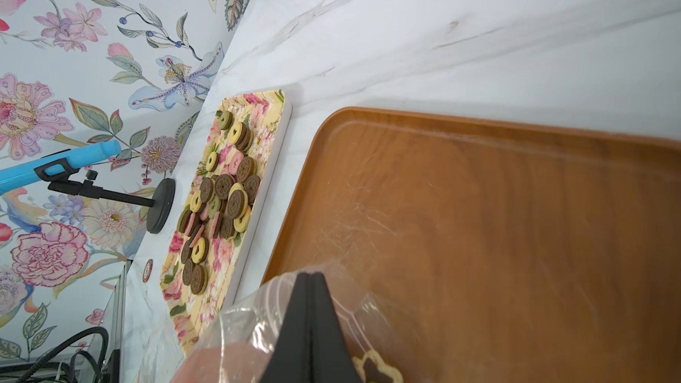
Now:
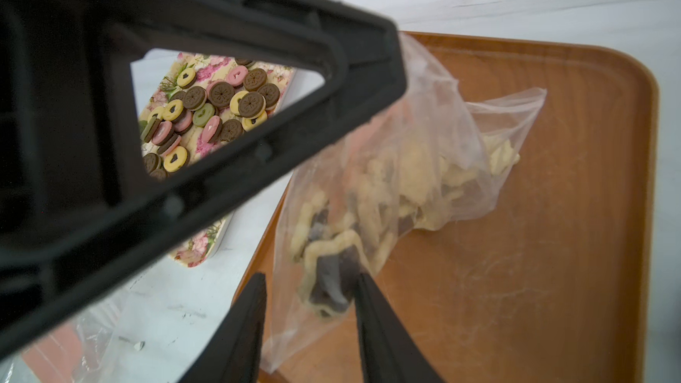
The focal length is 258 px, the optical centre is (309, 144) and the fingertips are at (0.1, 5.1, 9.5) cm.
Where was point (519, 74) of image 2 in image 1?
[515, 177]
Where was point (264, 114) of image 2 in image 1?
[248, 211]
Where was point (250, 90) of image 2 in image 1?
[240, 183]
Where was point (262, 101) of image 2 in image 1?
[243, 199]
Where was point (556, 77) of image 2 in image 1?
[582, 187]
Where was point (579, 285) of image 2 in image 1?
out of view
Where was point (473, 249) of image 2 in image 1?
out of view
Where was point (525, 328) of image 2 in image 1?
out of view
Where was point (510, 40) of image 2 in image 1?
[496, 123]
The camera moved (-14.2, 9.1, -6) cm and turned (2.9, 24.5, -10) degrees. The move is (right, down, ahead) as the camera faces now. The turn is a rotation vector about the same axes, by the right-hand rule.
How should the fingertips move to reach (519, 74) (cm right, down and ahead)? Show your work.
Match in image 1: (515, 177)
Lens distortion: small
With the camera's turn undone = (515, 177) rotated by (-2.9, -24.5, 10) degrees = (368, 203)
Parallax in x = 368 - 519 = -151 px
Pixels from centre = 368 - 309 = 59 px
Depth = (focal length × move right - pixels from centre × move ahead) / parallax = (258 × (-14.2) - 59 × (-6)) / (-151) = (-3663.6 - (-354)) / (-151) = -3309.6 / (-151) = 21.9 cm
Right of the camera ≈ 17.9 cm
Down from the camera ≈ -5.5 cm
Offset = (right, down, depth) - fingertips = (17.9, -5.5, 21.9) - (0.1, 5.1, 9.5) = (17.8, -10.6, 12.4) cm
Is that point where the fingertips would close? no
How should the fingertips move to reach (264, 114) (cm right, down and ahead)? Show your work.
Match in image 1: (248, 211)
Lens distortion: small
With the camera's turn undone = (248, 211) rotated by (-2.9, -24.5, 10) degrees = (90, 218)
Parallax in x = 90 - 264 = -174 px
Pixels from centre = 90 - 309 = -219 px
Depth = (focal length × move right - pixels from centre × move ahead) / parallax = (258 × (-14.2) - (-219) × (-6)) / (-174) = (-3663.6 - 1314) / (-174) = -4977.6 / (-174) = 28.6 cm
Right of the camera ≈ -5.0 cm
Down from the camera ≈ -3.1 cm
Offset = (right, down, depth) - fingertips = (-5.0, -3.1, 28.6) - (0.1, 5.1, 9.5) = (-5.1, -8.2, 19.1) cm
Is that point where the fingertips would close? no
